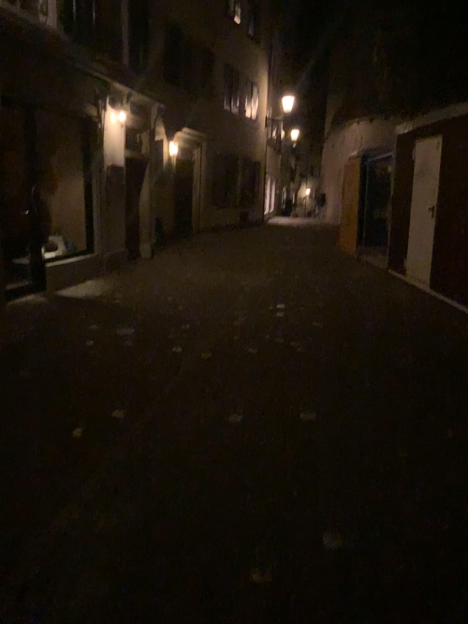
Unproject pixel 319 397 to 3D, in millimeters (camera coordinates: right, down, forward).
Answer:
(592, 632, 3570)

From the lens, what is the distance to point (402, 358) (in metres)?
4.34

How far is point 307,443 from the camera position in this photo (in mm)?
2939

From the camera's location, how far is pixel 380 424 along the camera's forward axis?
125 inches

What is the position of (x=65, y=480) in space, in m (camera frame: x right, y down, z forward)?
(-0.83, 0.87, 2.58)

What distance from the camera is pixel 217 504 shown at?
2408 millimetres

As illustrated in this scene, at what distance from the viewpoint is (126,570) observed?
2.01m

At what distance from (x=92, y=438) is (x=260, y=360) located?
1708 mm

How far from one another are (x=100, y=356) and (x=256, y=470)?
202cm

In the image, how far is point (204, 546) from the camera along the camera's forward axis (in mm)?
2148

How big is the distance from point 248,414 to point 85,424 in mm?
1005

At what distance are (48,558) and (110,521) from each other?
292 mm

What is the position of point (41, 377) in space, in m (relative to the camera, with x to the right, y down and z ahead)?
(-1.37, 0.52, 3.72)

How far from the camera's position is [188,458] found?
2.80 meters

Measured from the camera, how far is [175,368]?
4117 millimetres

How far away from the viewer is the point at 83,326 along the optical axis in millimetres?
4922
